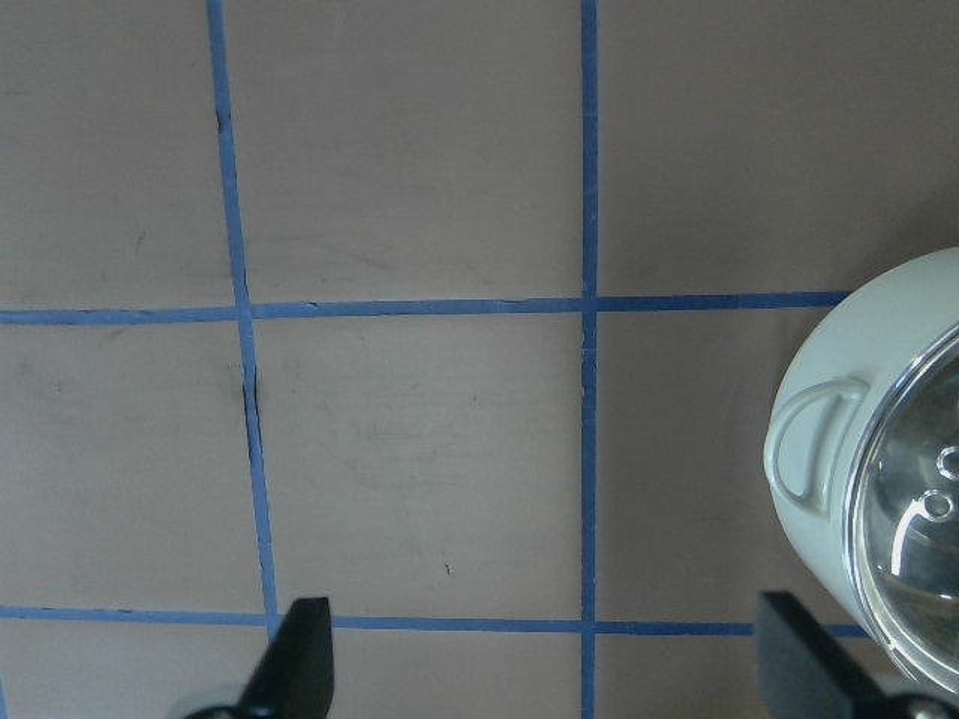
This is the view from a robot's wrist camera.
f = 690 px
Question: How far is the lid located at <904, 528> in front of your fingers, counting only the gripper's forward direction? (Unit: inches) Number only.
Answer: 9.8

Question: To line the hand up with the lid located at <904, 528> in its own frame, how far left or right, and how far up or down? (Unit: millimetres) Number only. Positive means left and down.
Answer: -240, 69

